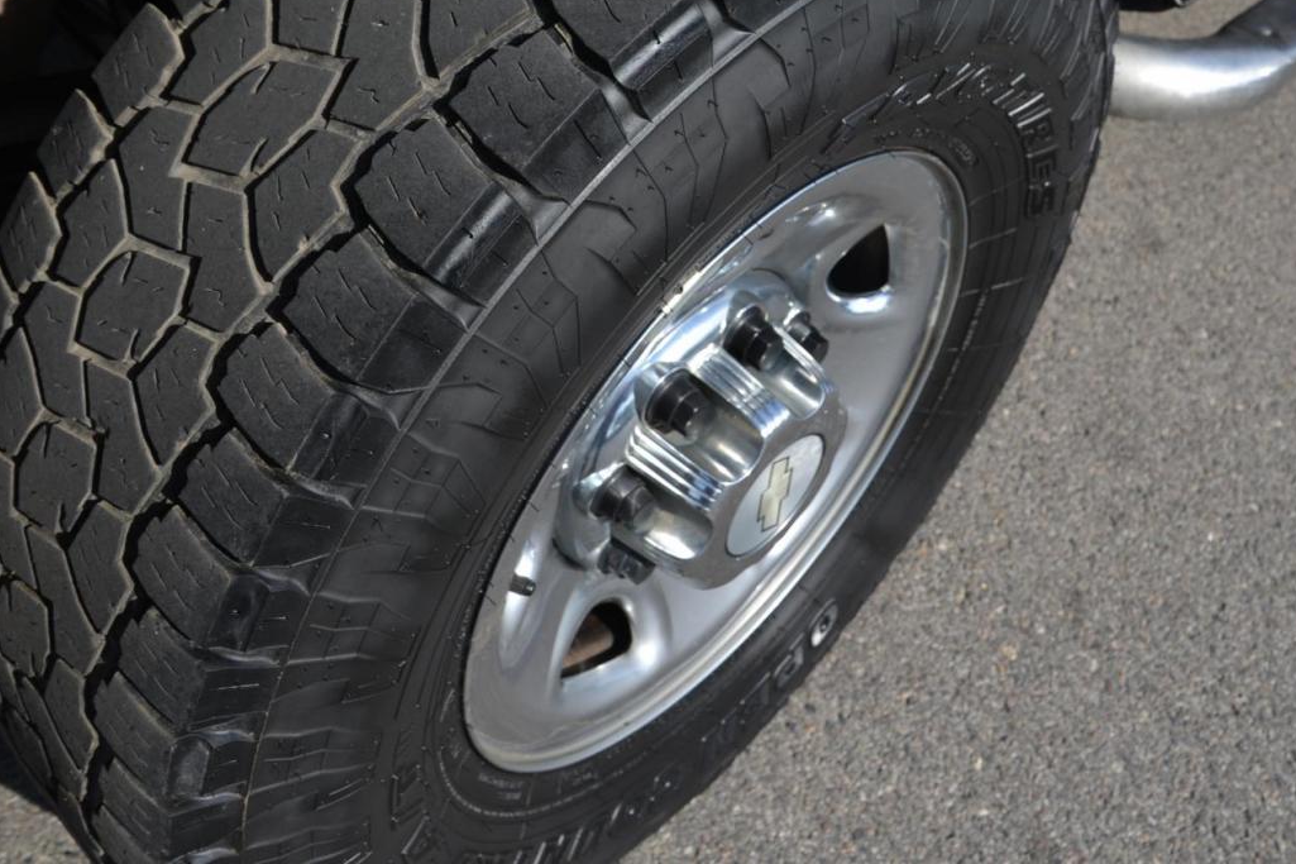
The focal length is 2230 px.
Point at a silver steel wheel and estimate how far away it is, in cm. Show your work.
Location: (712, 466)
Opposite edges: (491, 760), (938, 165)
Size in the image = √((938 − 491)² + (760 − 165)²) = 744 px
True size ≈ 45.2 cm
Depth = focal length × true size ÷ size in the image = 2230 × 45.2 ÷ 744 = 135.5 cm
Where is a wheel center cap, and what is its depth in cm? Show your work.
Location: (775, 496)
Opposite edges: (732, 553), (818, 439)
Size in the image = √((818 − 732)² + (553 − 439)²) = 143 px
True size ≈ 9.0 cm
Depth = focal length × true size ÷ size in the image = 2230 × 9.0 ÷ 143 = 140.3 cm
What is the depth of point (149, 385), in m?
1.09
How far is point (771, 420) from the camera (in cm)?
132.6
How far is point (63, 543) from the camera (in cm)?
112.2
